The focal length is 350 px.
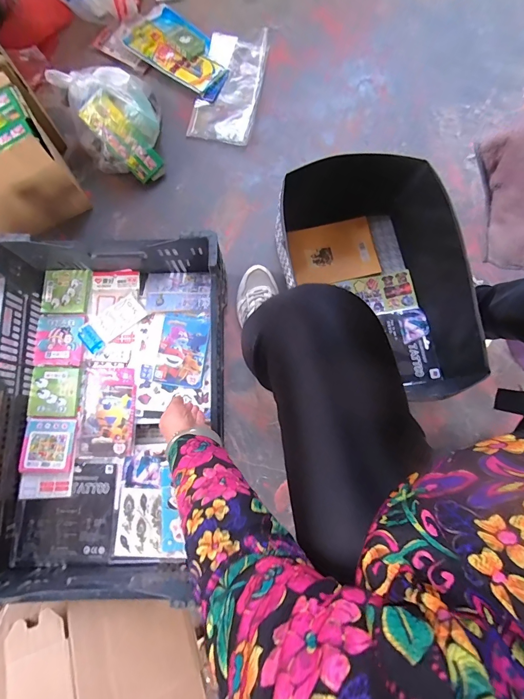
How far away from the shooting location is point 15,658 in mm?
566

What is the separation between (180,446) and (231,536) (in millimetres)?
159

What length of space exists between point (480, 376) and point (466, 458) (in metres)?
0.417

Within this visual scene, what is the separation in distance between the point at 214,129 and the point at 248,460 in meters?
0.809

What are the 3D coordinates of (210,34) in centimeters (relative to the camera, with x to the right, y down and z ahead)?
(-14.4, -87.6, 97.5)

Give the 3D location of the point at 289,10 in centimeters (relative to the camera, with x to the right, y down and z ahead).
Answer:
(7.8, -96.4, 99.7)

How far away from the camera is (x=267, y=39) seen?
90.6 cm

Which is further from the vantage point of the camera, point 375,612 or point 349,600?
point 349,600

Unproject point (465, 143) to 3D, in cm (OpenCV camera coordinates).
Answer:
(50.5, -51.1, 87.2)

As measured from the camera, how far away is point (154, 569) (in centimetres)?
61.2

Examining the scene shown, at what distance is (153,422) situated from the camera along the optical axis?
0.689m

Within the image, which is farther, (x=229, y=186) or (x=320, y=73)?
(x=320, y=73)

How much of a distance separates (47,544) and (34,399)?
10.36 inches

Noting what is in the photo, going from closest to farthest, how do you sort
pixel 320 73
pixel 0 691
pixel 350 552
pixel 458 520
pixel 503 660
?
pixel 503 660
pixel 458 520
pixel 350 552
pixel 0 691
pixel 320 73

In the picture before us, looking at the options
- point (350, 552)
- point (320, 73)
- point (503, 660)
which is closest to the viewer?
point (503, 660)

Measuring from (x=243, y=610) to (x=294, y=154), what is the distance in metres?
0.924

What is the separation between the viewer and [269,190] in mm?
852

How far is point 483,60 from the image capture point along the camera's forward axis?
938 mm

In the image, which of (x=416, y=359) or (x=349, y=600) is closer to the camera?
(x=349, y=600)

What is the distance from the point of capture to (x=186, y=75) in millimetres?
896

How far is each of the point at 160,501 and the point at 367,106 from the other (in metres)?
1.070

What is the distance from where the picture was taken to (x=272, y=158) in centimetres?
86.9

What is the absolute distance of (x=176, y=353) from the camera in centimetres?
70.2
